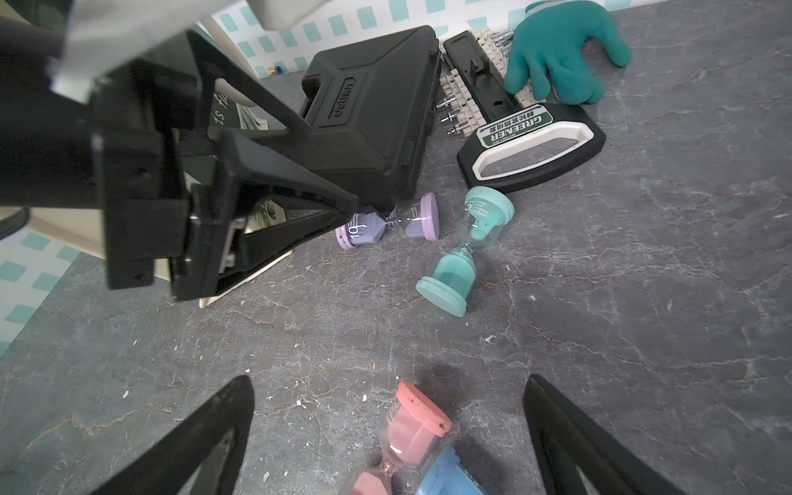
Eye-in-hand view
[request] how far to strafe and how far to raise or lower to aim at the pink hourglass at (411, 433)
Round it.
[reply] To face the pink hourglass at (411, 433) head-on, the hand should translate 1 centimetre right and 10 centimetres down.
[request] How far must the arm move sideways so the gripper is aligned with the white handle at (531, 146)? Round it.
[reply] Relative to the jaws, the side-to-side position of the white handle at (531, 146) is 14 centimetres right.
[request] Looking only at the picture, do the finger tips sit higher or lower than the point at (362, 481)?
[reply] The finger tips are higher in the picture.
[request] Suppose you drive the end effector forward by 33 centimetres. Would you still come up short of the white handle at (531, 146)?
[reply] no
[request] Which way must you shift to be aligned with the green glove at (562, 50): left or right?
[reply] Compared with the jaws, the green glove at (562, 50) is off to the right.
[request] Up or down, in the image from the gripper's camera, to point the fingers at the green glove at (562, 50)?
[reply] For the jaws to point directly at the green glove at (562, 50), the camera frame direction is up.
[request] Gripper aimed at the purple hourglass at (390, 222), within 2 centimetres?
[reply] no
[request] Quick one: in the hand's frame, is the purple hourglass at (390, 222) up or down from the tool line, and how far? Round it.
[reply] The up/down move of the end effector in its own frame that lines it up with the purple hourglass at (390, 222) is 3 centimetres down.
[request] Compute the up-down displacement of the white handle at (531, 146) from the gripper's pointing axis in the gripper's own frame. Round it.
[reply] The tool-frame vertical offset from the gripper line to the white handle at (531, 146) comes out to 4 centimetres up.
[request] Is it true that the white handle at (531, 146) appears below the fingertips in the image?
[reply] No.
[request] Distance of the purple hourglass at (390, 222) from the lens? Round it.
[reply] The purple hourglass at (390, 222) lies at roughly 31 centimetres from the camera.
